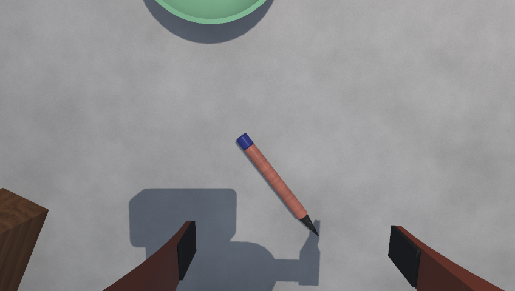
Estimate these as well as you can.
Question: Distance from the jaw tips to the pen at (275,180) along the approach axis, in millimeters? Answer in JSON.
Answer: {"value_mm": 76}

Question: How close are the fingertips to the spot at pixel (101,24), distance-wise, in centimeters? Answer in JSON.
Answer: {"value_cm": 19.4}

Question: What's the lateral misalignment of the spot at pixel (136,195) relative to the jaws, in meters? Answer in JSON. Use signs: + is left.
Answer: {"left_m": 0.115}

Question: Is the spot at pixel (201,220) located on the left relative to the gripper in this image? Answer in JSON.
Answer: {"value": true}

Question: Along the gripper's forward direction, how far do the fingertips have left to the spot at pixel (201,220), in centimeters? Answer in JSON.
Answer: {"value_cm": 8.5}

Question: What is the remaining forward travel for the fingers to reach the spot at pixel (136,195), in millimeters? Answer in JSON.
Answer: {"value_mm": 85}

